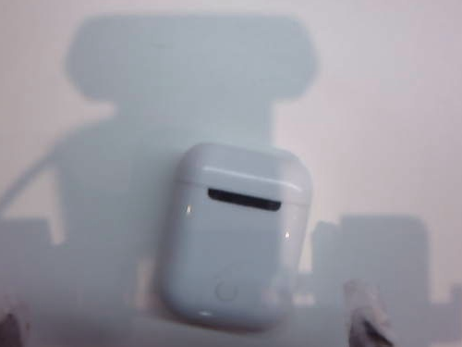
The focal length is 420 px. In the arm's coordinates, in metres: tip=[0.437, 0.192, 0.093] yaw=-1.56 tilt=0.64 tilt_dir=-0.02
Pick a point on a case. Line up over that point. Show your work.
Case: pixel (236, 234)
Where the gripper would land: (191, 294)
Offset right in the image ≈ 0.012 m
Offset up in the image ≈ 0.018 m
Image right, in the arm's axes = (cos(yaw), sin(yaw)) = (cos(-1.56), sin(-1.56)) = (0.011, -1.000)
Image up, in the arm's axes = (-sin(yaw), cos(yaw)) = (1.000, 0.011)
Move = offset right · image right + offset up · image up = 0.012 · (0.011, -1.000) + 0.018 · (1.000, 0.011) = (0.018, -0.012) m
Target = tip + move = (0.437, 0.192) + (0.018, -0.012) = (0.455, 0.180) m
Distance to move = √(0.018² + (-0.012)²) = 0.022 m
Lined up to begin with (within 0.02 m)? 0.022 ≥ 0.02, so no
